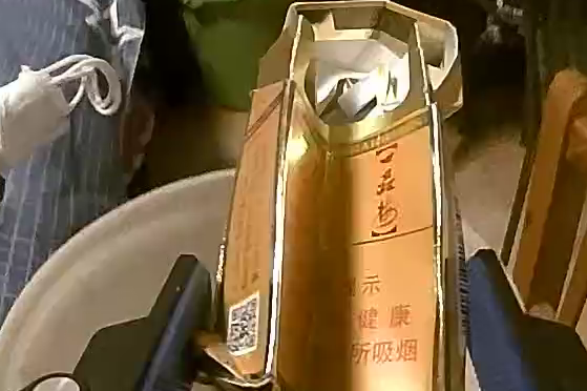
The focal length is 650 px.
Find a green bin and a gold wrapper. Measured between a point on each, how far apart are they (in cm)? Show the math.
Green bin: pixel (233, 28), depth ≈ 134.4 cm
Gold wrapper: pixel (338, 342), depth ≈ 11.0 cm
Gap across the image ≈ 29.1 cm
Depth gap = 134.4 - 11.0 = 123.4 cm
Distance = √(gap across the image² + depth gap²) = √(29.1² + 123.4²) = 126.8 cm
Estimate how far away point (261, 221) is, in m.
0.122
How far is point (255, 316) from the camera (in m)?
0.107
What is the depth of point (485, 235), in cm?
109.5
